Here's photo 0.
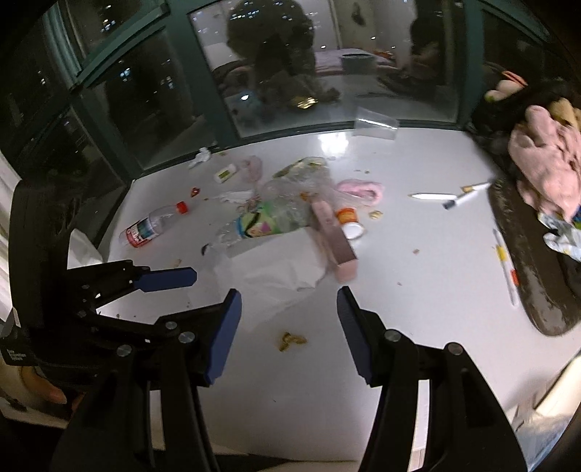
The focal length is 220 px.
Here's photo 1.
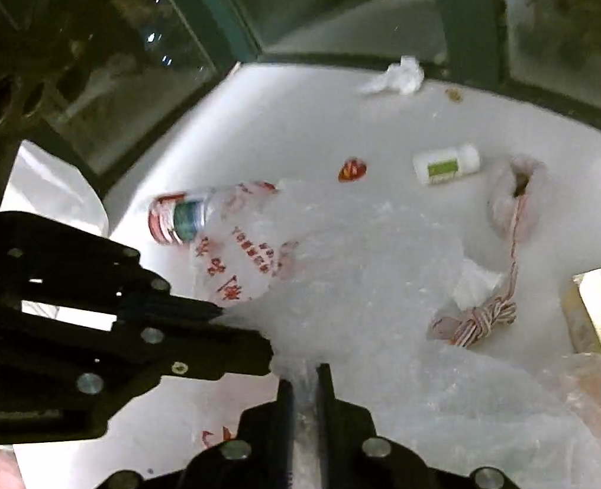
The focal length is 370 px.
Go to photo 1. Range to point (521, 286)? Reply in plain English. 26.7 centimeters or so.
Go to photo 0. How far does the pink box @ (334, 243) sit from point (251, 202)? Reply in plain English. Just about 23.6 centimeters.
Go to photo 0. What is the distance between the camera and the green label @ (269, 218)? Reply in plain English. It's about 34.6 centimeters away.
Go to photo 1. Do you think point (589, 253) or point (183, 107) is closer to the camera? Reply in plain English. Point (589, 253), I think.
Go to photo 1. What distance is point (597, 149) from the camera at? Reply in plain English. The camera is 30.7 centimeters from point (597, 149).
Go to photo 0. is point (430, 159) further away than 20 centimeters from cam Yes
